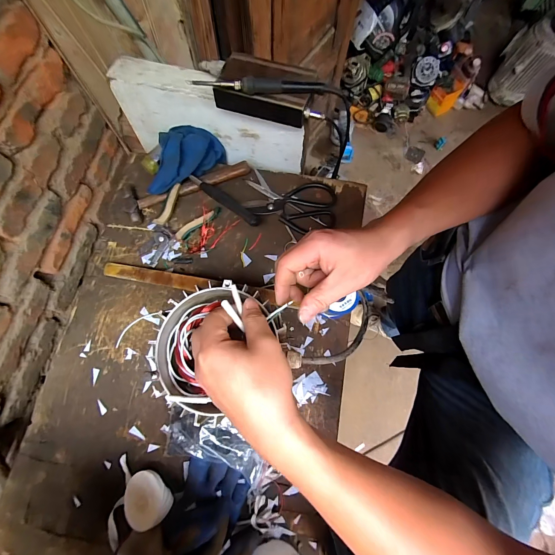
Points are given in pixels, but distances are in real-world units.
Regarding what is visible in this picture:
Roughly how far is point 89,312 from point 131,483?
26.3 cm

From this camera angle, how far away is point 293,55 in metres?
0.826

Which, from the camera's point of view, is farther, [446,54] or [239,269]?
[446,54]

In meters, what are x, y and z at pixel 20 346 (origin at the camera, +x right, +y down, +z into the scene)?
(-0.503, 0.136, 0.563)

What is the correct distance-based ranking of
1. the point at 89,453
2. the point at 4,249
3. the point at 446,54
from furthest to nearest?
the point at 446,54, the point at 4,249, the point at 89,453

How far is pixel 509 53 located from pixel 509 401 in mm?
1429

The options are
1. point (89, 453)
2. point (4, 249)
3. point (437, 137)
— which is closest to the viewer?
point (89, 453)

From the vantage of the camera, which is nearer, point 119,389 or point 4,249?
point 119,389

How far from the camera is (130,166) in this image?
548 mm

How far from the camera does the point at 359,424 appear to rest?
1.147m

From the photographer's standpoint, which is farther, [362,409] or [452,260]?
[362,409]

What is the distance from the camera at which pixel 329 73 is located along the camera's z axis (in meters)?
1.044

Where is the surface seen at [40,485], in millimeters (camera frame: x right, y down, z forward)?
(-327, 287, 398)

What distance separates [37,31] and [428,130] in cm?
137.1

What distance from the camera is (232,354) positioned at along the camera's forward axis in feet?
0.754

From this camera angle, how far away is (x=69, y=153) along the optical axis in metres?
0.591

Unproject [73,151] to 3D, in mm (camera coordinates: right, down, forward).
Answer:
(-424, -261, 598)

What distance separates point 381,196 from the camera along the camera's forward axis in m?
1.303

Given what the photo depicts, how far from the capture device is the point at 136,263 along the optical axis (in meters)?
0.503

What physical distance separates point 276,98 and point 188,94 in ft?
0.506

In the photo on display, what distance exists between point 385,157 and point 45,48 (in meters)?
1.238

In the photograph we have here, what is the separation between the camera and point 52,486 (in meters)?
0.399

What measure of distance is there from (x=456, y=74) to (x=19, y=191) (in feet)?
4.865
